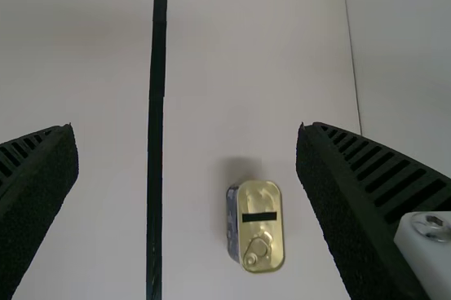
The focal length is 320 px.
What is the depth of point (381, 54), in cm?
46.2
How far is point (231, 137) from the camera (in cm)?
42.8
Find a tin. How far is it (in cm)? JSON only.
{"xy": [262, 198], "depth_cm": 37.2}
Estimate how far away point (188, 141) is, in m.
0.410
